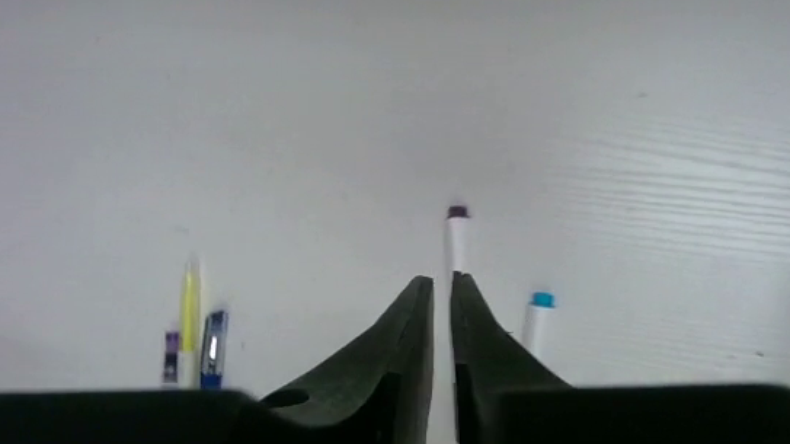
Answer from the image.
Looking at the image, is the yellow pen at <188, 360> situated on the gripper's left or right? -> Left
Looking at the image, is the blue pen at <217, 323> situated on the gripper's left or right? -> Left
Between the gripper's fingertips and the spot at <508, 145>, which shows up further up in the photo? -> The spot at <508, 145>
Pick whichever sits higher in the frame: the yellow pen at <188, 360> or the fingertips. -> The fingertips
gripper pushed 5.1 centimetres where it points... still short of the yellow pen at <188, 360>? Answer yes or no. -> Yes
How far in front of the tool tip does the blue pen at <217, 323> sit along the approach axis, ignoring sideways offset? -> 3.2 inches
